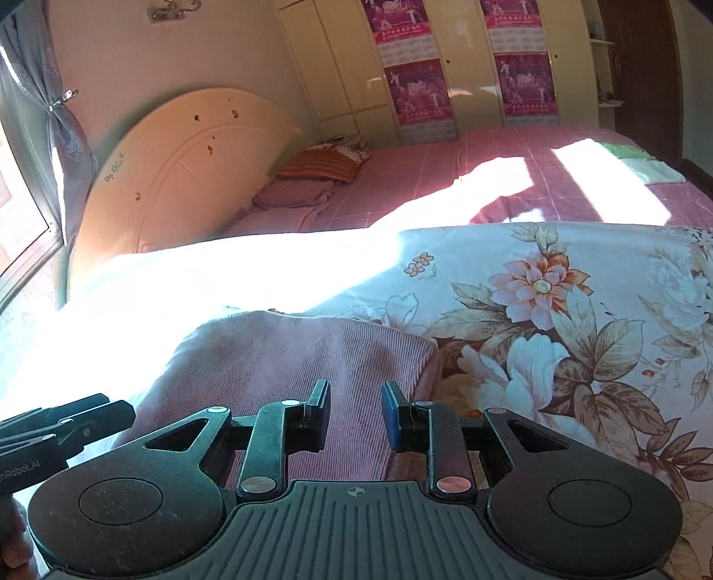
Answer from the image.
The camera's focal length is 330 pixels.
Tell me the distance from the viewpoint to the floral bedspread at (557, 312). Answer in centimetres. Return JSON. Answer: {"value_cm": 23.9}
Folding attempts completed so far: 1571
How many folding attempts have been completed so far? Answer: 1571 attempts
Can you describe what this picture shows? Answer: A black two-jawed gripper faces a folded pinkish ribbed cloth on a flowery white bed covering, with a pink-covered bed, a curved headboard and cream cabinets behind it in a sunlit room.
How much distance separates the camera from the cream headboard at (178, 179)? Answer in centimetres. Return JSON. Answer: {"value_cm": 109.7}
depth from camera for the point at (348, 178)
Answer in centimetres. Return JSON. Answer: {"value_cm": 152.4}
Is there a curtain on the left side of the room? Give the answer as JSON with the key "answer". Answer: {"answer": "yes"}
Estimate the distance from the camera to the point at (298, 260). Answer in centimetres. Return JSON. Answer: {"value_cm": 41.5}
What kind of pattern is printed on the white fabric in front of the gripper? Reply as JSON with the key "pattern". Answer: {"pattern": "large flowers and leaves"}
